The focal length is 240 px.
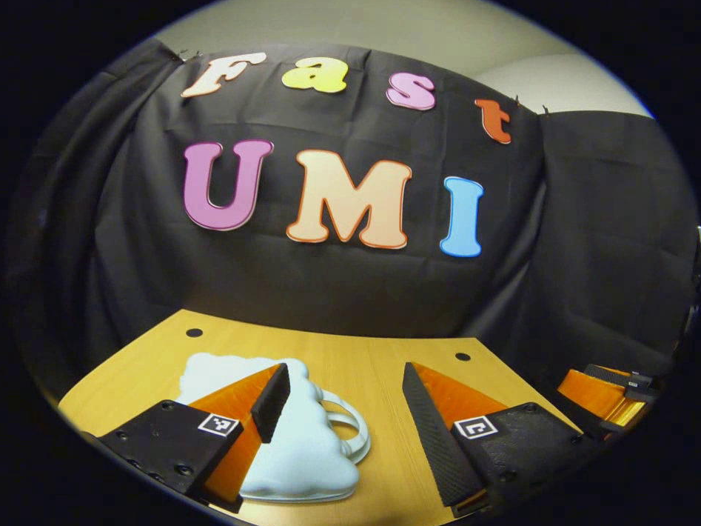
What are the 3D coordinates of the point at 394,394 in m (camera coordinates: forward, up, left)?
(0.449, -0.334, -0.098)

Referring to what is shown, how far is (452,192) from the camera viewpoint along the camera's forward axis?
659 mm

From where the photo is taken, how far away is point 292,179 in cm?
60.8

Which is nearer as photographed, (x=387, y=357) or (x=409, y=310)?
(x=387, y=357)

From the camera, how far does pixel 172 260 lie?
62.7 centimetres

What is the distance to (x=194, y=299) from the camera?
0.669 m

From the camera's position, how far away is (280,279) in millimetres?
666

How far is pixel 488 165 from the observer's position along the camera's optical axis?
648 millimetres

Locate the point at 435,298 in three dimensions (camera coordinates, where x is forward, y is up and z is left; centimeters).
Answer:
(72.3, -13.1, -27.6)

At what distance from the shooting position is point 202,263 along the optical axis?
639 mm

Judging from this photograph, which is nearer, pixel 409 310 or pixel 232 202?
pixel 232 202

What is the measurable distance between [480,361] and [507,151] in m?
0.841

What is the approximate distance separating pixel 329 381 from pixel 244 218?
53.1 centimetres

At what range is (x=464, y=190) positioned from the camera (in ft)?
2.164

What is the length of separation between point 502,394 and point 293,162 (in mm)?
906

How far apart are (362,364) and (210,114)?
3.245 feet

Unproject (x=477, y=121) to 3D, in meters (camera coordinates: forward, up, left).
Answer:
(0.614, 0.579, -0.455)

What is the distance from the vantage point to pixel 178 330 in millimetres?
551

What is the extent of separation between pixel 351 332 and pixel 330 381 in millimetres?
257

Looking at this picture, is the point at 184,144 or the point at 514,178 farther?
the point at 514,178

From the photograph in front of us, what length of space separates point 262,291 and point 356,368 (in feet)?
1.213
